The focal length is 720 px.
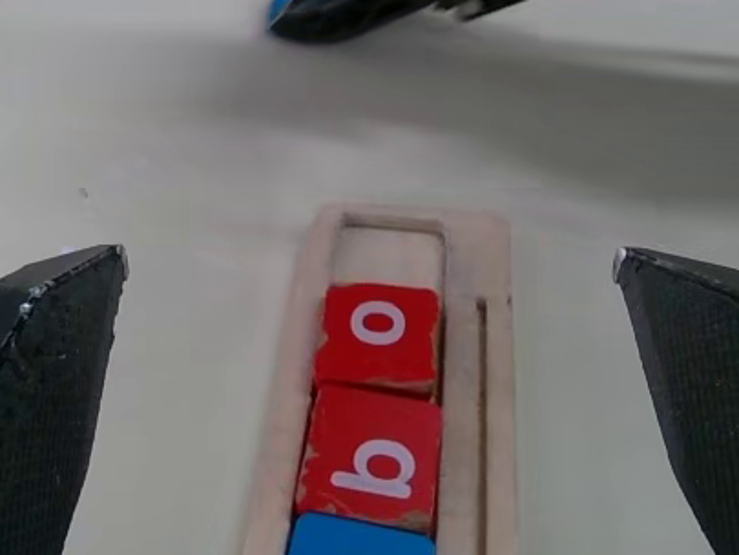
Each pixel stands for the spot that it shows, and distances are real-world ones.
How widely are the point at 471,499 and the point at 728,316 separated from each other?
0.105 meters

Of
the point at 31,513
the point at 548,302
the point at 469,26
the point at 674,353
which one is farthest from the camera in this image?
the point at 469,26

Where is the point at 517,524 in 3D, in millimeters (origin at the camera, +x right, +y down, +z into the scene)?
(33, 56, 172)

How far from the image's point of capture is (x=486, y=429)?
0.184 metres

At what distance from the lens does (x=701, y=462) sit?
86 millimetres

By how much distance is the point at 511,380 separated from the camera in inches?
7.58

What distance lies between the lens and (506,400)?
18.9cm

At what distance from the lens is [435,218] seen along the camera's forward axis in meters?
0.223

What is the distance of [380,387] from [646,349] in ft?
0.305

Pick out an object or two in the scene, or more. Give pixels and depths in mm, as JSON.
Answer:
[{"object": "tray", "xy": [488, 382], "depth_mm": 191}]

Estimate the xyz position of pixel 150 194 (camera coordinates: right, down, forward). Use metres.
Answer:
(-0.072, -0.027, 0.229)

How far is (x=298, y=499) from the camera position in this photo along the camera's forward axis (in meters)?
0.166

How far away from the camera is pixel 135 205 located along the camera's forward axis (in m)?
0.226

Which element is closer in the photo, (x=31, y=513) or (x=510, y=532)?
(x=31, y=513)

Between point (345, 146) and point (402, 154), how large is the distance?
0.064 ft

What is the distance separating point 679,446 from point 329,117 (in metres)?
0.186

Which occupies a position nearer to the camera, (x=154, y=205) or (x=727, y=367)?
(x=727, y=367)

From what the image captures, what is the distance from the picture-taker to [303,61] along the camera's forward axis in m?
0.271
